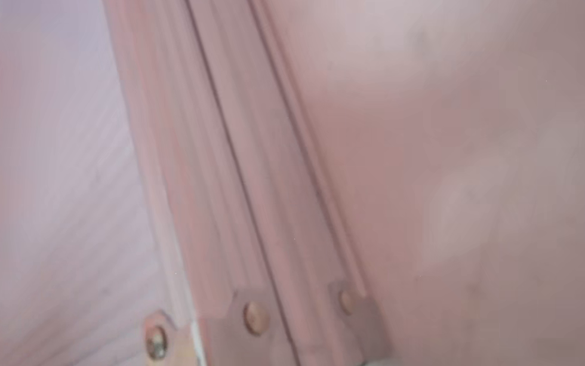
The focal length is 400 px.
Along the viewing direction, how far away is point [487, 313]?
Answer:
Approx. 100 mm.
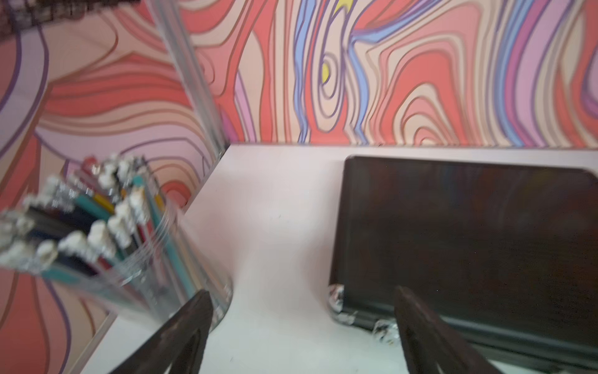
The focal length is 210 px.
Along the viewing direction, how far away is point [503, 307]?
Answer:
Approx. 172 mm.
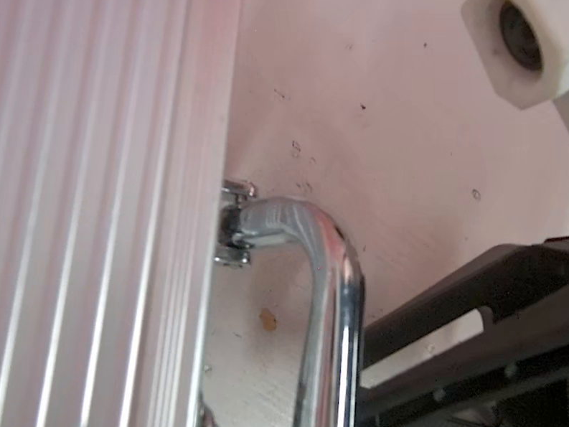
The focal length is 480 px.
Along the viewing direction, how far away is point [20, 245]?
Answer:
Approx. 71 mm.
